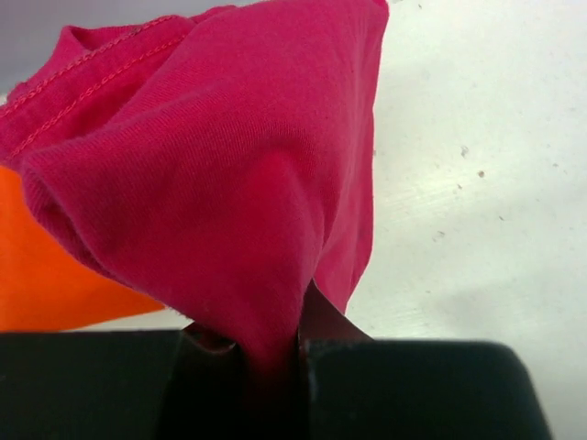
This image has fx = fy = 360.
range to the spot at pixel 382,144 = 348 mm
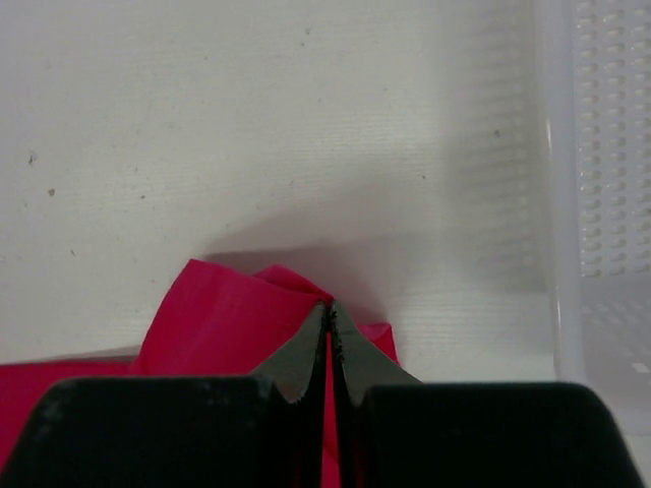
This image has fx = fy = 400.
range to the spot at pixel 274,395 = 37 mm
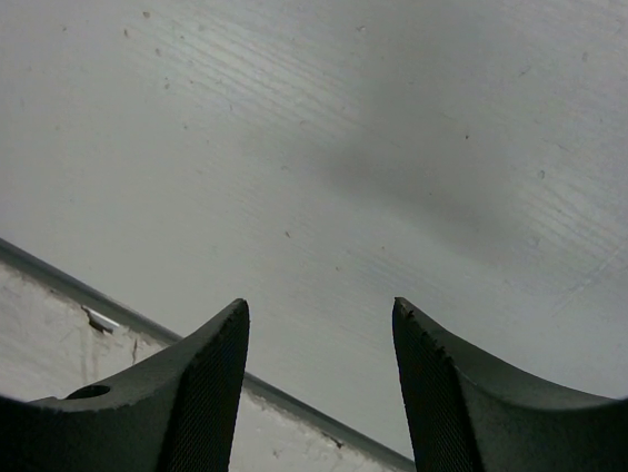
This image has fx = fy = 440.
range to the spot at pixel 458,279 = 211 mm
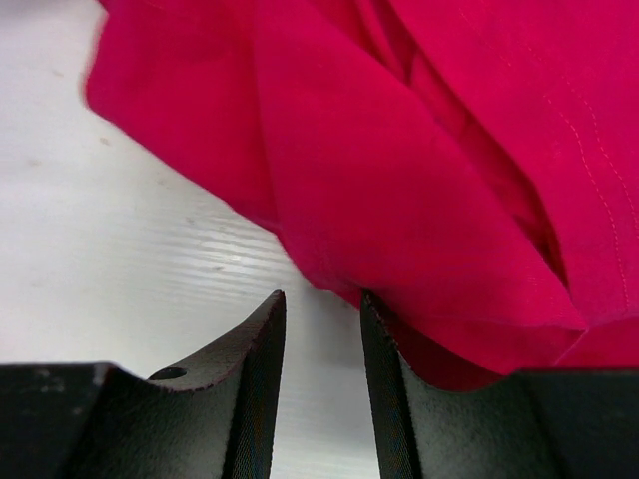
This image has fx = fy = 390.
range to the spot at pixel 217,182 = 141 mm
